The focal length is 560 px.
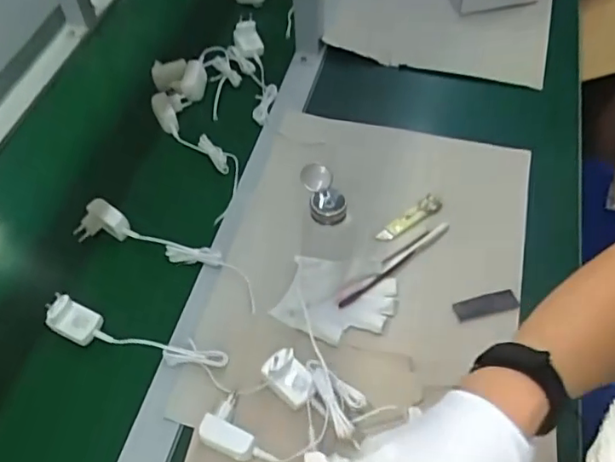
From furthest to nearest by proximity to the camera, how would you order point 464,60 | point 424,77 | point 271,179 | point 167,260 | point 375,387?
1. point 464,60
2. point 424,77
3. point 271,179
4. point 167,260
5. point 375,387

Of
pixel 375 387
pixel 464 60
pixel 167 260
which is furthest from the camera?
pixel 464 60

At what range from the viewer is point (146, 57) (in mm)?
1231

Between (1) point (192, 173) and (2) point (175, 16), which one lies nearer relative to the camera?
(1) point (192, 173)

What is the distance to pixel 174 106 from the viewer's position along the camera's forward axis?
0.868 metres

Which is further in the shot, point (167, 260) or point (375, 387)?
point (167, 260)

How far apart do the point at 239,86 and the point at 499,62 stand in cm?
58.8

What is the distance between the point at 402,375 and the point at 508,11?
742mm

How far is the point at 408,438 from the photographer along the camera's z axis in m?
0.337

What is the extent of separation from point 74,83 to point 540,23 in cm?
93.8

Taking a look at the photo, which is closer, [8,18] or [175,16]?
[8,18]

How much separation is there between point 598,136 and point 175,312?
0.752 metres

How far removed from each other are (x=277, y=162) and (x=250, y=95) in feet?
0.492

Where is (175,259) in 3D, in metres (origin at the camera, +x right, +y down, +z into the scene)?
(-0.173, 0.038, 0.727)

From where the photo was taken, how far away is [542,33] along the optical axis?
1152mm

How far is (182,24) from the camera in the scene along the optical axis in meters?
1.188

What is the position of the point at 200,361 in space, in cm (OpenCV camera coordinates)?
(-12.1, 14.8, 62.8)

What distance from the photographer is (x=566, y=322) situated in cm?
42.4

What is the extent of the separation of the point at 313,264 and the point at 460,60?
2.261 ft

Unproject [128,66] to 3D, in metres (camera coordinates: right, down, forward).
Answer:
(-0.397, -0.365, 1.215)

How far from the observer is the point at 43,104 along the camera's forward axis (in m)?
1.118

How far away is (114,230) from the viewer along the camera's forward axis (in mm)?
740

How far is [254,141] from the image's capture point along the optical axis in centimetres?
85.8
